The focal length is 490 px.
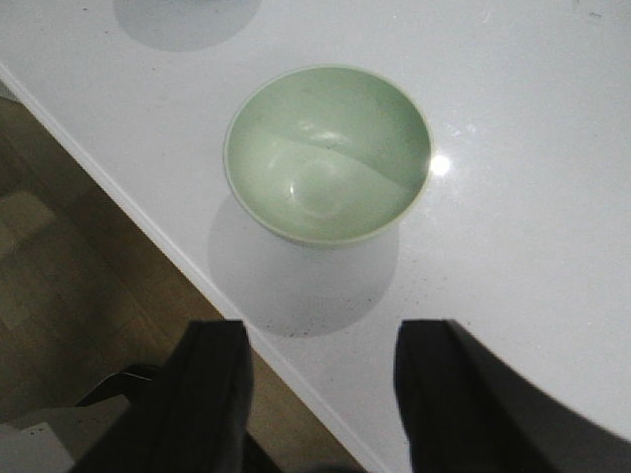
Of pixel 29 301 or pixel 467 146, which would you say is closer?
pixel 467 146

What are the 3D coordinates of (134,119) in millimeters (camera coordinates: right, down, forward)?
(-147, -96, 401)

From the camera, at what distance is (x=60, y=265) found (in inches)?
50.15

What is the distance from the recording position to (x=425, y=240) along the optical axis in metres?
0.35

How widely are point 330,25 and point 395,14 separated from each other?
59mm

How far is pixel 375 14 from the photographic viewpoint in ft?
1.44

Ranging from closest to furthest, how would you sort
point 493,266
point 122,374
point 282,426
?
1. point 493,266
2. point 122,374
3. point 282,426

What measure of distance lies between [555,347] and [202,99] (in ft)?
1.05

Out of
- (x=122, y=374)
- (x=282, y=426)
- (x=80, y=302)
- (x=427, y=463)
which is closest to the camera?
(x=427, y=463)

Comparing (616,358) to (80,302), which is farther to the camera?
(80,302)

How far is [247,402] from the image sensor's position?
10.6cm

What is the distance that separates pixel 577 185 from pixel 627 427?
16.6 centimetres

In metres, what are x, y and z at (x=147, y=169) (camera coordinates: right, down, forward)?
(-0.131, -0.052, 0.383)

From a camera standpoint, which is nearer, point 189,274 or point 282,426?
point 189,274

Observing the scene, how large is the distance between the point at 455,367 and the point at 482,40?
1.313 feet

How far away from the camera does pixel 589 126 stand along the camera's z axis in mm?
389

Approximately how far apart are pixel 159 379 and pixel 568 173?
36.5 centimetres

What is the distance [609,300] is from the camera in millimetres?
336

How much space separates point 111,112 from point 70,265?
999 millimetres

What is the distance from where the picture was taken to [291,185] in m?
0.35

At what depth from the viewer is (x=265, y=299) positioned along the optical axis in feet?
1.12

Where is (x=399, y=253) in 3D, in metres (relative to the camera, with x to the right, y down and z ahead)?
(0.059, 0.012, 0.352)

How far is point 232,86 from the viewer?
0.41 meters
